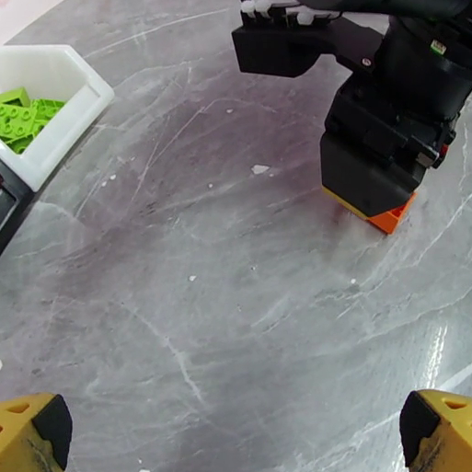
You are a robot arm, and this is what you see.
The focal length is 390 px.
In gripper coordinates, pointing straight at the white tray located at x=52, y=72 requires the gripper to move up.
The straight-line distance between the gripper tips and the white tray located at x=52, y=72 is 34.4cm.
